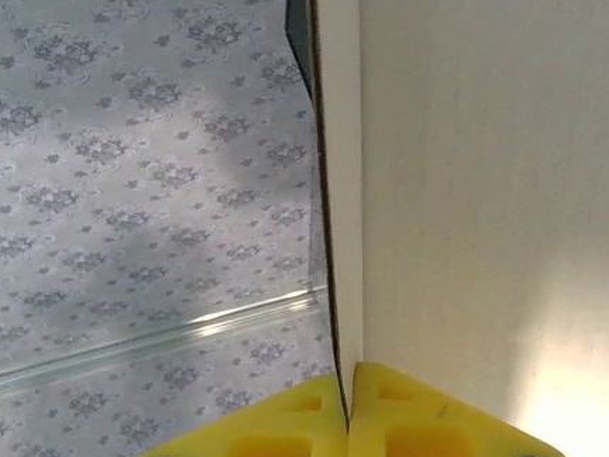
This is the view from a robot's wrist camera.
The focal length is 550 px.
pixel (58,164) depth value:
57.6 centimeters.
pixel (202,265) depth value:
78.2 centimeters.
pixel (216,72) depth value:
54.0 centimeters.
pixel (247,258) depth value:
80.1 centimeters.
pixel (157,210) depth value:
67.2 centimeters.
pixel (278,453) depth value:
7.5 centimeters.
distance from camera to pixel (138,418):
80.8 centimeters.
